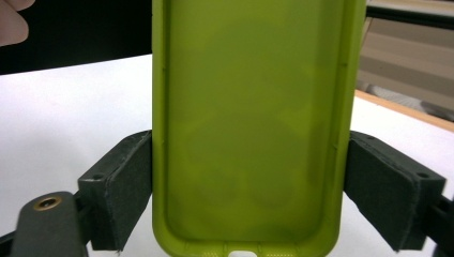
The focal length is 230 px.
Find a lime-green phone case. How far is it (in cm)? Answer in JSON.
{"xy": [256, 57], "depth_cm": 9.8}
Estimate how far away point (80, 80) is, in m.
0.361
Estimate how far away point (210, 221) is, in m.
0.096
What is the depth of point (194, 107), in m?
0.090
